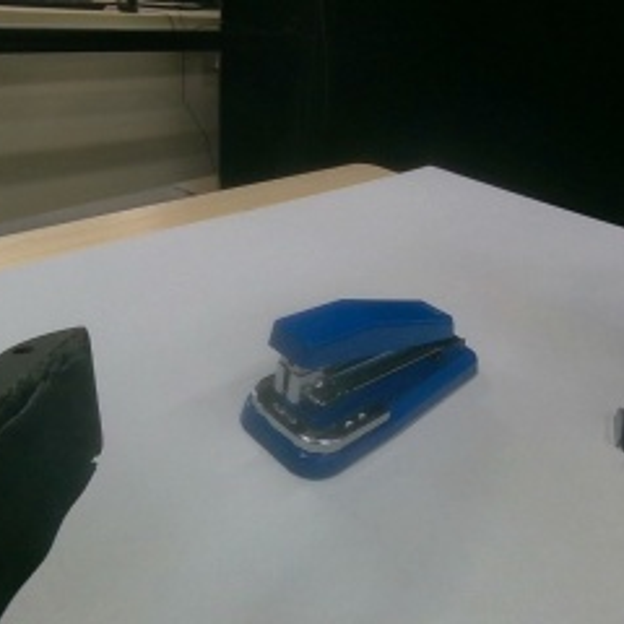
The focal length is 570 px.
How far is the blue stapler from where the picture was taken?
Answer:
about 270 mm
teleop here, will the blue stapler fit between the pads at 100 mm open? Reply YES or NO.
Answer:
YES
